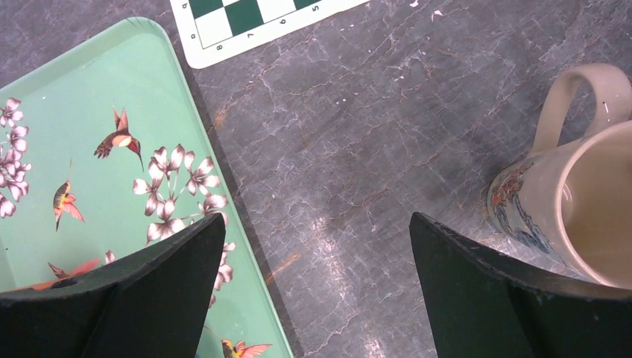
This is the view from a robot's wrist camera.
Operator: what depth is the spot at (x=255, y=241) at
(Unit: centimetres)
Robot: 33.5
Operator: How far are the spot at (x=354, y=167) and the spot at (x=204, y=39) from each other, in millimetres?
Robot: 217
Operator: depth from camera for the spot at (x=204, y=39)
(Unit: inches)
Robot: 13.9
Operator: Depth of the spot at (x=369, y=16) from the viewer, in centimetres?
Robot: 32.6
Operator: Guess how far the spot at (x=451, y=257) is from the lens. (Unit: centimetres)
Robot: 10.3
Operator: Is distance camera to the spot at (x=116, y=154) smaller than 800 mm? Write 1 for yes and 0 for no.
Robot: 1
